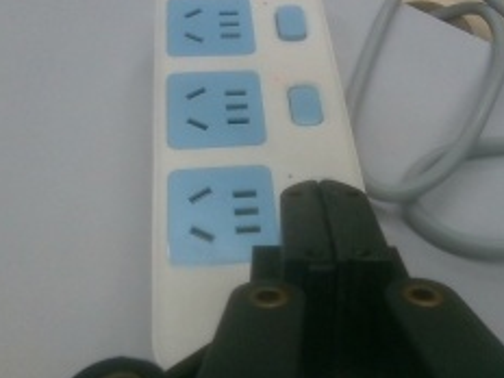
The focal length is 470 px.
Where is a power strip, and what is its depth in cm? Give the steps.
Location: (250, 116)
Opposite edges: (155, 171), (359, 171)
Span in the image = 359 - 155 = 204 px
Actual span ~ 7.0 cm
Distance = focal length * actual span / span in the image = 470 * 7.0 / 204 = 16.1 cm
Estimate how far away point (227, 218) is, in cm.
15.1
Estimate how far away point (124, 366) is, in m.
0.060
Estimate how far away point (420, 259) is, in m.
0.182
